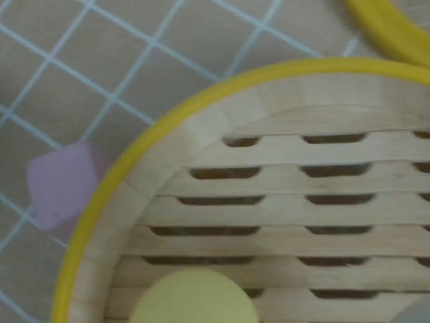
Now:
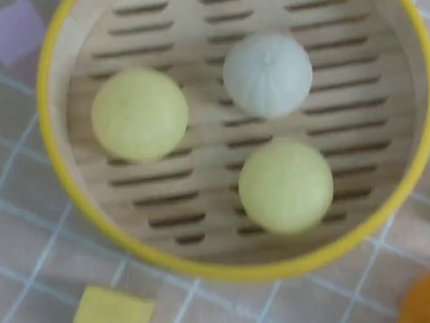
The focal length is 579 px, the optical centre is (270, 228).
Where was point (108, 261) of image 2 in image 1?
out of view
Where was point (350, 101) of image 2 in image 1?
out of view
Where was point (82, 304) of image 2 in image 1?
out of view
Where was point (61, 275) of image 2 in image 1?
out of view
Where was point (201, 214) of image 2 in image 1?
out of view
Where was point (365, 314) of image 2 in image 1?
out of view
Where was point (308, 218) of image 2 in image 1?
out of view
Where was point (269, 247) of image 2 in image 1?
out of view
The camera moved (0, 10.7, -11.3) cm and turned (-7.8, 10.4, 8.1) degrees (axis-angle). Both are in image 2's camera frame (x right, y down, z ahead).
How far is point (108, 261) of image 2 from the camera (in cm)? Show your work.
Same point in image 1: out of view, so can't triangulate
Depth ≈ 37.2 cm
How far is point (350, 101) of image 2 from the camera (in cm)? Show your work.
Same point in image 1: out of view, so can't triangulate
Depth ≈ 34.2 cm
